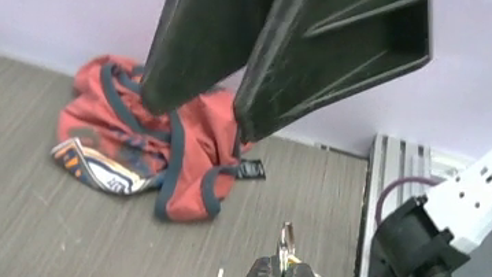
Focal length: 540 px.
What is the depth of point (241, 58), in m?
0.22
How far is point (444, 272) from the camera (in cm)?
52.4
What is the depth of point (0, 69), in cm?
77.9
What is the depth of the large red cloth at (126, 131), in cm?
69.6
